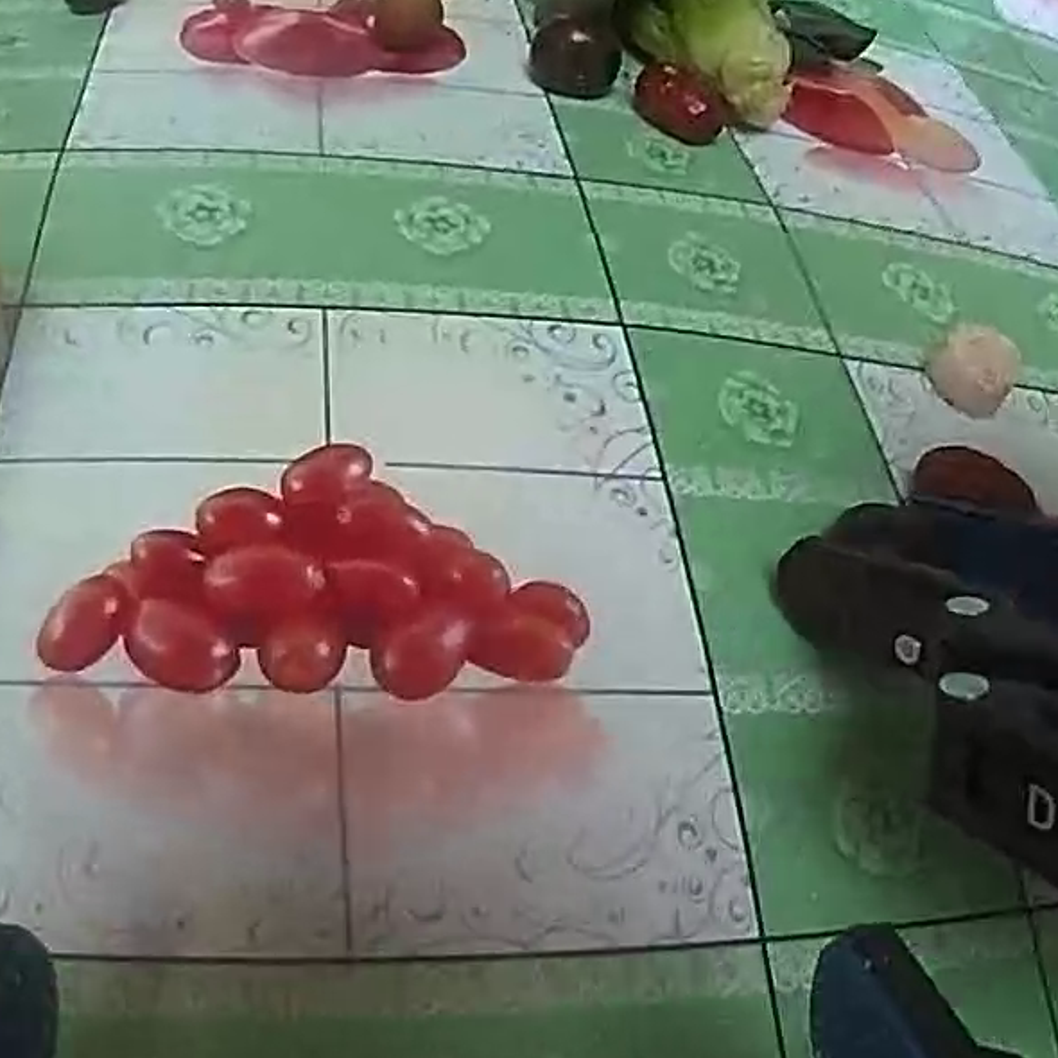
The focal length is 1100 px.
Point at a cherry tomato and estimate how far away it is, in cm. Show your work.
Pixel: (83, 626)
Edges: (44, 664), (124, 584)
Size in pixels = √((124 − 44)² + (664 − 584)²) = 113 px
Actual size ≈ 2.0 cm
Depth = focal length × actual size ÷ size in pixels = 1100 × 2.0 ÷ 113 = 19.5 cm
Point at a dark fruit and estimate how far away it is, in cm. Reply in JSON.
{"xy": [571, 60], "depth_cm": 29.0}
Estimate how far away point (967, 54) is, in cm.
38.7
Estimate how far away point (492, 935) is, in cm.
16.5
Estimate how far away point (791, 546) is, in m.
0.216
